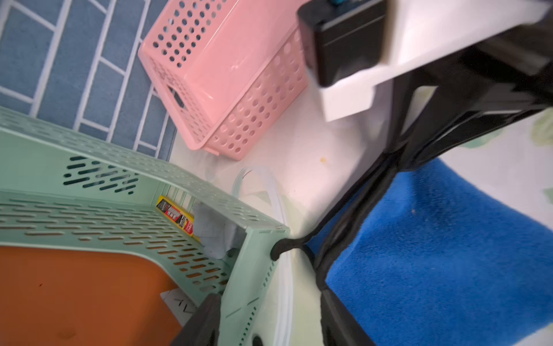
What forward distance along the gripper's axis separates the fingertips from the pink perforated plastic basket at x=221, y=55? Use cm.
33.1 cm
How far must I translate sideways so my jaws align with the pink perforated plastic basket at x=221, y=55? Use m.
left by 0.087 m
